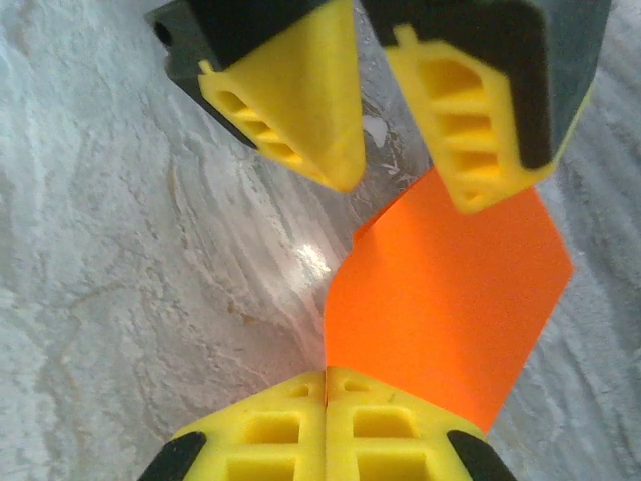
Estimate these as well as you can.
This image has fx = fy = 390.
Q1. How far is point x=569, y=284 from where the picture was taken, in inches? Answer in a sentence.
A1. The camera sees point x=569, y=284 at a depth of 8.5 inches.

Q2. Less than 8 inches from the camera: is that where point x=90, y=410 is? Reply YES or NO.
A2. YES

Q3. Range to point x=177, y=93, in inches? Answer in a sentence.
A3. By my estimate, point x=177, y=93 is 7.2 inches from the camera.

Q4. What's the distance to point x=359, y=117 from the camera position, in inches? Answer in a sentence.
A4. In this image, the depth of point x=359, y=117 is roughly 5.3 inches.

